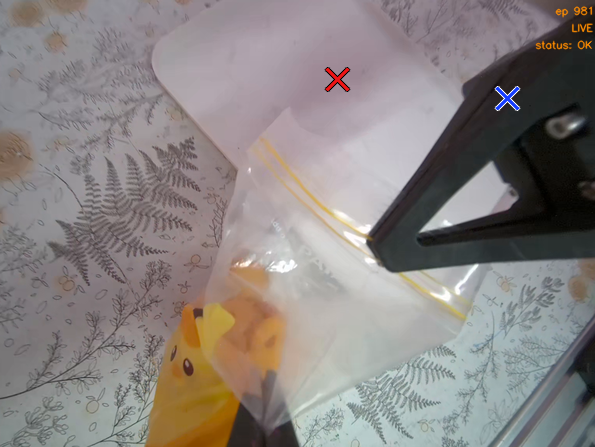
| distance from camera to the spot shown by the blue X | 8 cm |
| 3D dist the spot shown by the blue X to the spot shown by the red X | 26 cm |
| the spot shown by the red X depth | 31 cm |
